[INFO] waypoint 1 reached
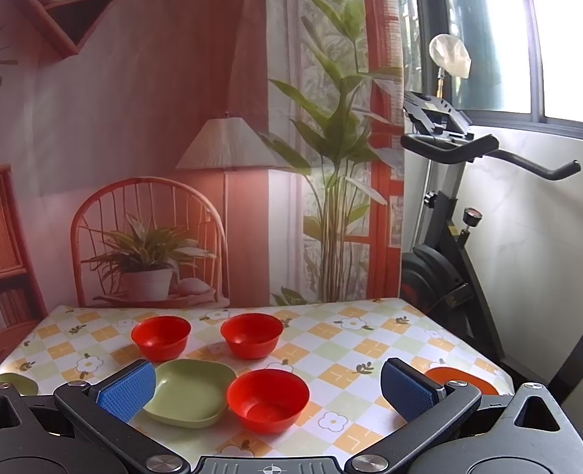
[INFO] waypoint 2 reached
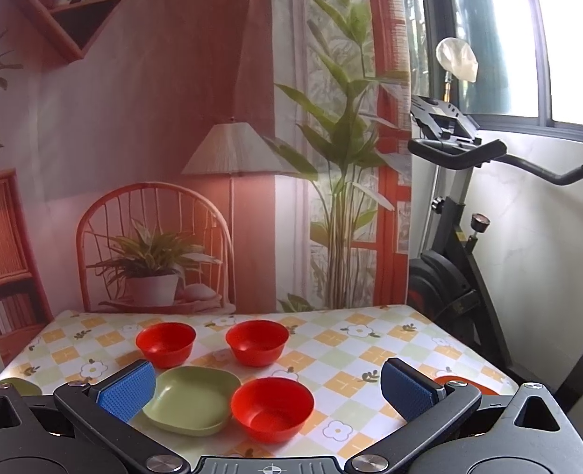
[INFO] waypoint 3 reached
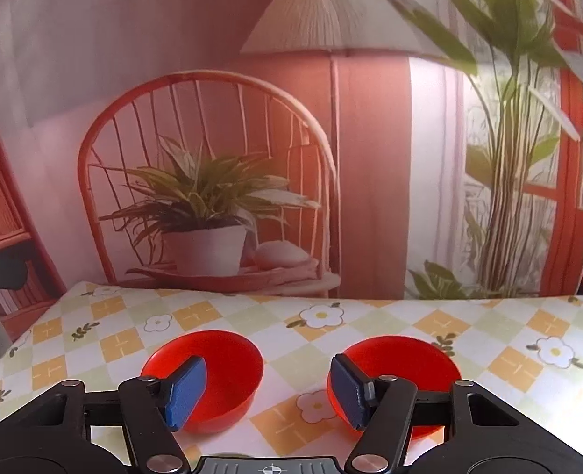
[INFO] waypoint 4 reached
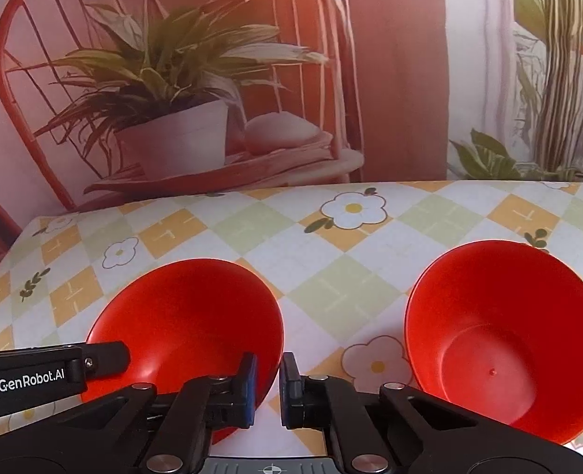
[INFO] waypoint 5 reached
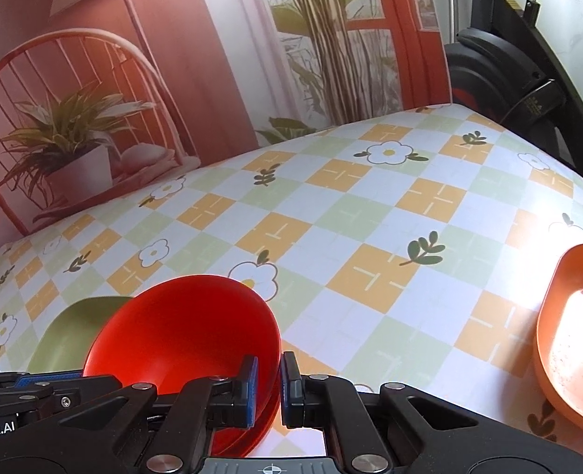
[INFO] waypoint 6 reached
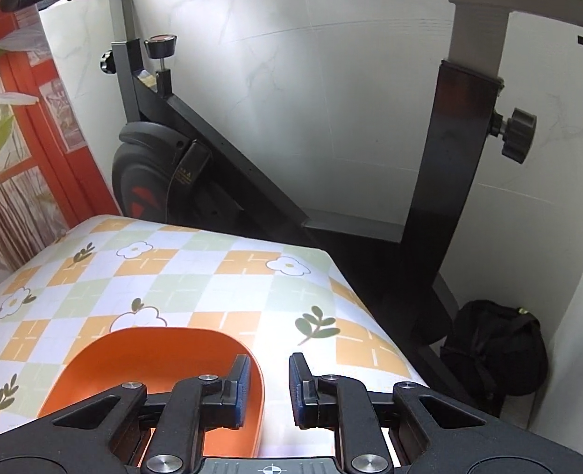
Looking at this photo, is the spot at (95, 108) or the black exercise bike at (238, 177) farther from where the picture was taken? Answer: The spot at (95, 108).
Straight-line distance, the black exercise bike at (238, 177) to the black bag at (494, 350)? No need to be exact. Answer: 62 cm.
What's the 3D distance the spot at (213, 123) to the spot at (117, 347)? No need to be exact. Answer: 82 cm.
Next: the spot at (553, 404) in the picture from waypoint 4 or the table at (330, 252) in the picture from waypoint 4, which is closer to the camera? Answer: The spot at (553, 404) in the picture from waypoint 4.
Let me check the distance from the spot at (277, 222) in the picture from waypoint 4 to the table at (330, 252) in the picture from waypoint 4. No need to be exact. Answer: 6 cm.
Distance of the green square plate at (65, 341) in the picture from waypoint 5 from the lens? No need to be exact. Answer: 29 cm.
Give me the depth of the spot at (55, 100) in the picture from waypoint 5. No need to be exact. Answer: 46 cm.
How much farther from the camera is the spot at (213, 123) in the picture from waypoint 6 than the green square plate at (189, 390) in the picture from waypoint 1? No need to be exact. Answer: 40 cm.
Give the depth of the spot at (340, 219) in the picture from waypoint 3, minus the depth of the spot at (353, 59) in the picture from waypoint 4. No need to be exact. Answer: 20 cm.
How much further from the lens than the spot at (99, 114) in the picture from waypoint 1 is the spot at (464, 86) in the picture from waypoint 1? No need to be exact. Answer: 65 cm.
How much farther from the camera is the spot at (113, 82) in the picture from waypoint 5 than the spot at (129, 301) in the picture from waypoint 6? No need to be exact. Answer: 20 cm.
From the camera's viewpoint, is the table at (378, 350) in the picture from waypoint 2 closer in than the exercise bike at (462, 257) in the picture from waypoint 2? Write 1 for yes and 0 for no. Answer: 1
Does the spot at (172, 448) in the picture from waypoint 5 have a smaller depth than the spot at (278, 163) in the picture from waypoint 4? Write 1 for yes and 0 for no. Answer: 1
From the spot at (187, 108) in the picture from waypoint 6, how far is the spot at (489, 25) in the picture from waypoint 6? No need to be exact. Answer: 48 cm.
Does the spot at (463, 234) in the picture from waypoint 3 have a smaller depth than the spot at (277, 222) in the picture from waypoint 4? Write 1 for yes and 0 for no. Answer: 0
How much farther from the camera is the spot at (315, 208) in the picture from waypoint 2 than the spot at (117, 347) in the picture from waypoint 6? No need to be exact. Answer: 72 cm.
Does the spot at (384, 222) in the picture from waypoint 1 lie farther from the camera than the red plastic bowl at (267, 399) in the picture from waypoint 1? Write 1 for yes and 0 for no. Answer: 1
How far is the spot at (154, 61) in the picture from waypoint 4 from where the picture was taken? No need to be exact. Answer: 32 cm.
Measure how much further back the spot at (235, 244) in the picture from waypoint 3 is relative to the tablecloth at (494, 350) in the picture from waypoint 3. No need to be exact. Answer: 23 cm.
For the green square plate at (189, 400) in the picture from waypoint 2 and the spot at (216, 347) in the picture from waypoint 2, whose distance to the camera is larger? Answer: The spot at (216, 347) in the picture from waypoint 2.
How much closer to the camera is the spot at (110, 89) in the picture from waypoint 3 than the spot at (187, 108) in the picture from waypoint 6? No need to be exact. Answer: 14 cm.
